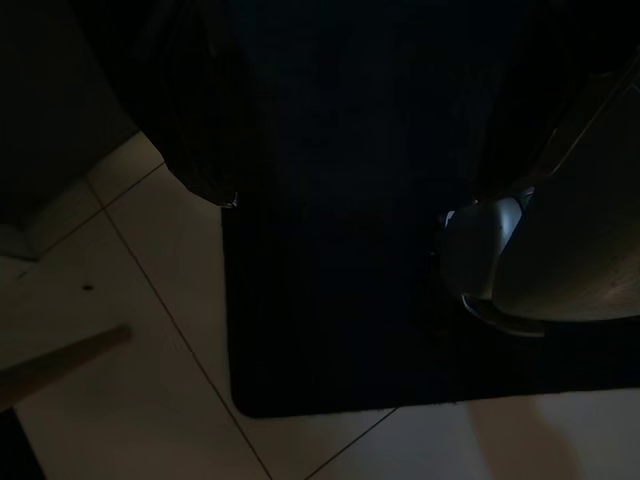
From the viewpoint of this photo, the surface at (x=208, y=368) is 67.9 cm away.
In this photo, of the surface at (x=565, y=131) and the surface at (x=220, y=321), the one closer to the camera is the surface at (x=565, y=131).
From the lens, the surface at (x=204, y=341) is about 68.8 cm away.
